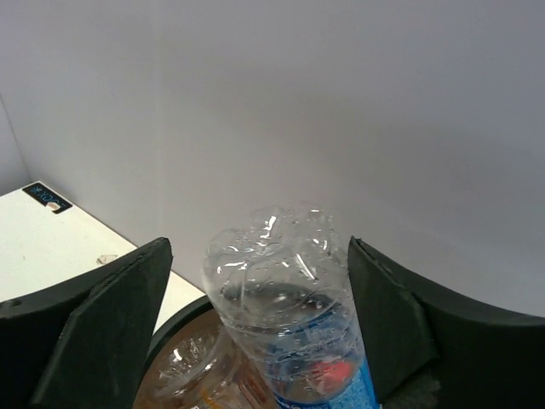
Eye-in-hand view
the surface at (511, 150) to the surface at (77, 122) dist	55.4 cm
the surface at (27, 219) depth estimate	59.5 cm
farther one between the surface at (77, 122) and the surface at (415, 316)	the surface at (77, 122)
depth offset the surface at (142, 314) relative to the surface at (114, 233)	-48.7 cm
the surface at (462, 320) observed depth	6.1 cm
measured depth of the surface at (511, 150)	23.7 cm
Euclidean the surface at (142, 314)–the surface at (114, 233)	54.4 cm
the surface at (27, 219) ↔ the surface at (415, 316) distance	70.2 cm
